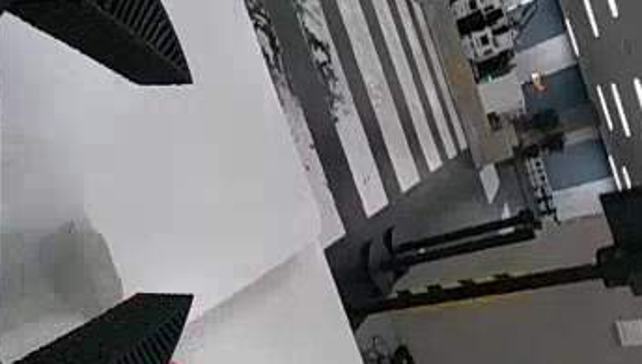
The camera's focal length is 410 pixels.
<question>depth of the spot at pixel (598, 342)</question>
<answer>185.2cm.</answer>
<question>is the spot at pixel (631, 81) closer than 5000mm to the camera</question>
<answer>Nope.</answer>
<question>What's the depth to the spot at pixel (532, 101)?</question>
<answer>1335.1cm.</answer>
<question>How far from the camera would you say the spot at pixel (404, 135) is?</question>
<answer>356.1cm.</answer>
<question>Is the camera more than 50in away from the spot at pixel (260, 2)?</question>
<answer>Yep.</answer>
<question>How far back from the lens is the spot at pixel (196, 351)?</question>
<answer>43.5cm.</answer>
